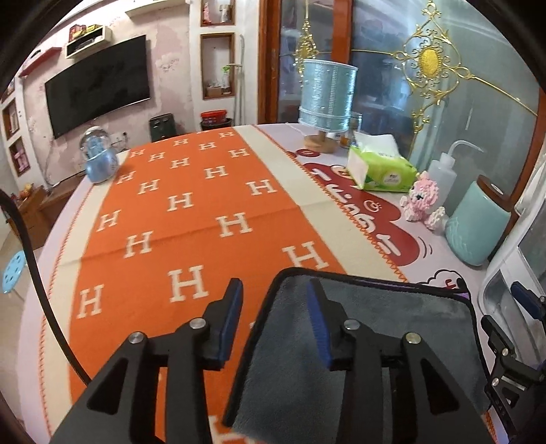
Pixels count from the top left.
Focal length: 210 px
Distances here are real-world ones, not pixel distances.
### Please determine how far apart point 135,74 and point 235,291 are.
Roughly 1994 mm.

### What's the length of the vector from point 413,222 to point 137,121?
Approximately 2079 mm.

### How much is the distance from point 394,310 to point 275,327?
Somewhere around 136 mm.

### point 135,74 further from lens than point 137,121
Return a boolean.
false

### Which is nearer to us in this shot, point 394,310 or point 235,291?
Looks like point 235,291.

